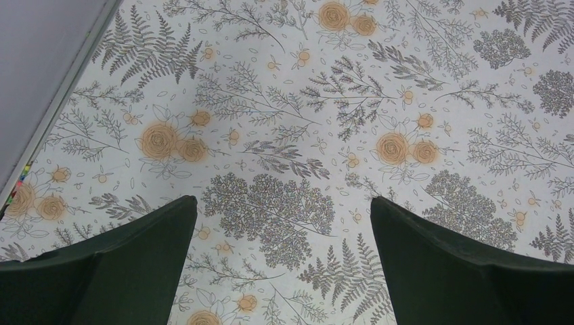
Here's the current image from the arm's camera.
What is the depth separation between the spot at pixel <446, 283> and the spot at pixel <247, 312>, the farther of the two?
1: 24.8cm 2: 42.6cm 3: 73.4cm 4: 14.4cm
1
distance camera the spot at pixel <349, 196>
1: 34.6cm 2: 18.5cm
1
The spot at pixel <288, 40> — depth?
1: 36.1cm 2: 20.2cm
1
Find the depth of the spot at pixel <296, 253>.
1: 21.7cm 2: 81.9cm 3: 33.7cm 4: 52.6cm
3
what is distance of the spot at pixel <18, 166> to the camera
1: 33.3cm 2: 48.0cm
1
